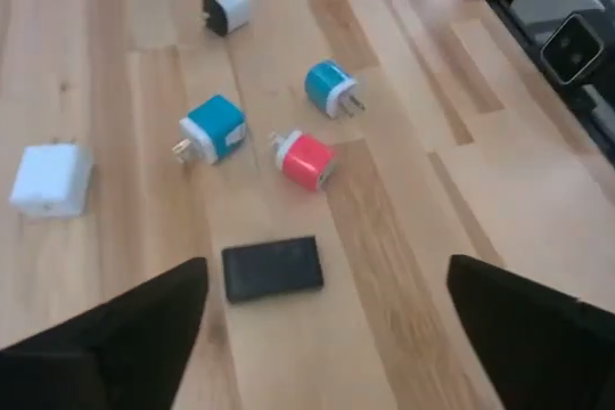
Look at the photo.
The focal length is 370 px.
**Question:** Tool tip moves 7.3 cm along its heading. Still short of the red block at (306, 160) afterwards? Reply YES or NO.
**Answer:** YES

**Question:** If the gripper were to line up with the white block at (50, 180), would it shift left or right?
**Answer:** Left

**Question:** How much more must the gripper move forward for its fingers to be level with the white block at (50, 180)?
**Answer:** About 0.142 m

